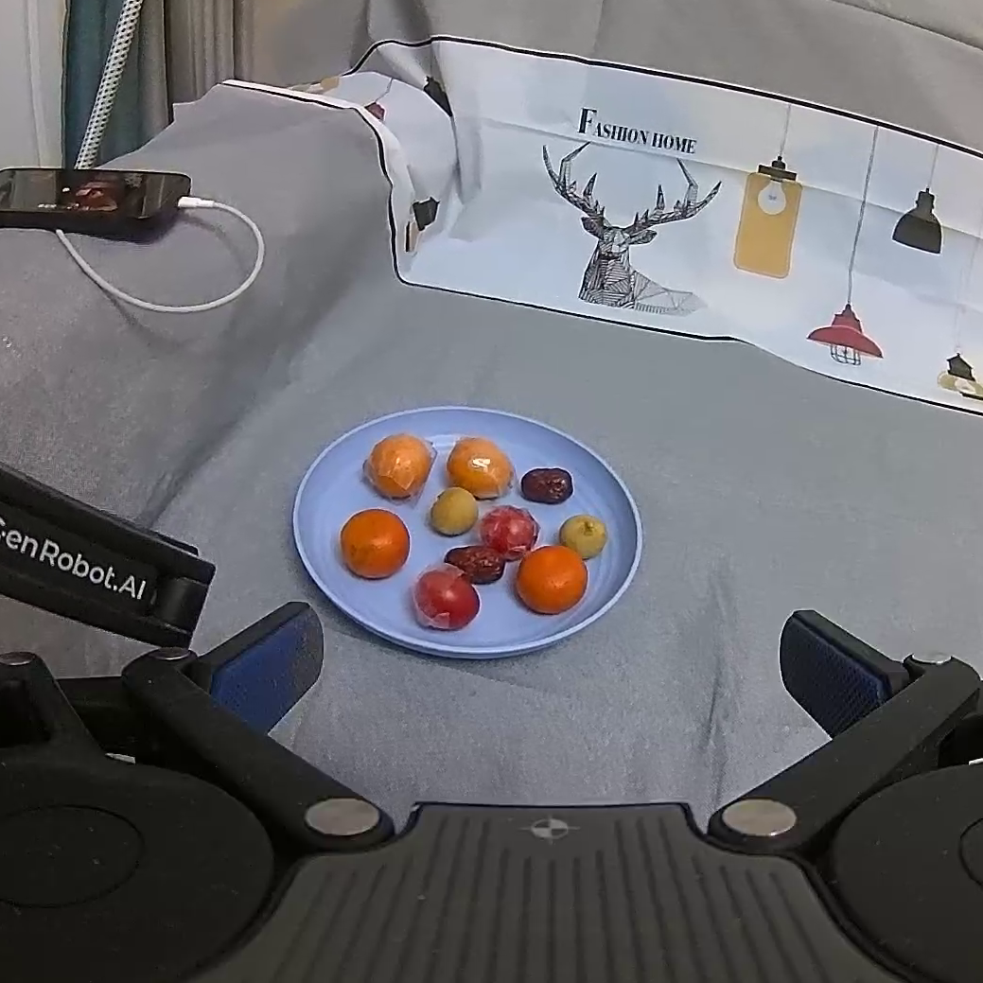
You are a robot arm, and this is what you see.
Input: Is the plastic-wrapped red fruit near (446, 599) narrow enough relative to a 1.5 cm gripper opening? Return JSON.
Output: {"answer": false}
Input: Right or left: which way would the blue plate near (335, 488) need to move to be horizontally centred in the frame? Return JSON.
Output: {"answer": "right"}
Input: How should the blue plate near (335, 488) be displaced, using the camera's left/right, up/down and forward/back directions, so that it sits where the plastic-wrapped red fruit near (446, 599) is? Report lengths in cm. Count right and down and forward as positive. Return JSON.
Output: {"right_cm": 8.0, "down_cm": 5.1, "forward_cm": -7.3}
